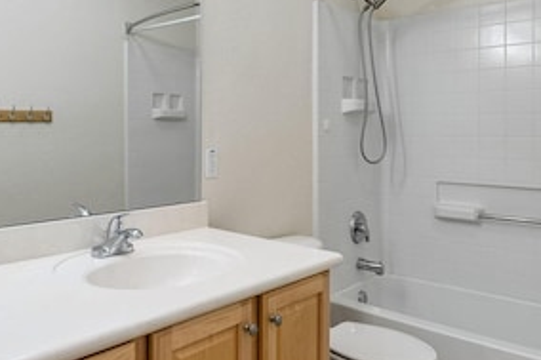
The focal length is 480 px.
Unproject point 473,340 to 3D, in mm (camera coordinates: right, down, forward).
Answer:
(764, 623, 2269)

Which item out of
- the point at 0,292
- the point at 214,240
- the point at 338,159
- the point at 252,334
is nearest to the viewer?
the point at 0,292

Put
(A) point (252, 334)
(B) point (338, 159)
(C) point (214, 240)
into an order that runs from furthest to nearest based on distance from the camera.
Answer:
(B) point (338, 159) > (C) point (214, 240) > (A) point (252, 334)

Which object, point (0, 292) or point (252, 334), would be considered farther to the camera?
point (252, 334)

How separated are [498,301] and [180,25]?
2.13m

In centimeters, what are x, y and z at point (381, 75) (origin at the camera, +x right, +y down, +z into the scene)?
(61, -64, 303)

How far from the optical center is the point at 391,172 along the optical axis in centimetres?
309

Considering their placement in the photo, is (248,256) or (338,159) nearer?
(248,256)

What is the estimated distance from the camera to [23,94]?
1.29m

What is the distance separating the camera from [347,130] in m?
2.77

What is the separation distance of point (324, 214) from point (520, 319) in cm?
104

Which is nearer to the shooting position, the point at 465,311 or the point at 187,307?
the point at 187,307

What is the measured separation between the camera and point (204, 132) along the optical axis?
1.86 m

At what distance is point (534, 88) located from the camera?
106 inches

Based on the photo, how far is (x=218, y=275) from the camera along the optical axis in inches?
52.0

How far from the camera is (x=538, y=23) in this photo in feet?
8.72

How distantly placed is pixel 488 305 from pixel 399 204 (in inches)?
25.3

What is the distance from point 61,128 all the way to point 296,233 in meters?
1.33

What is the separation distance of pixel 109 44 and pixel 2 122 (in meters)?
0.46

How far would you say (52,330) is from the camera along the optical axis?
0.85 m

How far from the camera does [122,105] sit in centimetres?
159

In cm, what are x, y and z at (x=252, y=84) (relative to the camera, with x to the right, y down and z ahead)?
(-10, -42, 208)

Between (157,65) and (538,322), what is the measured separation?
220 cm
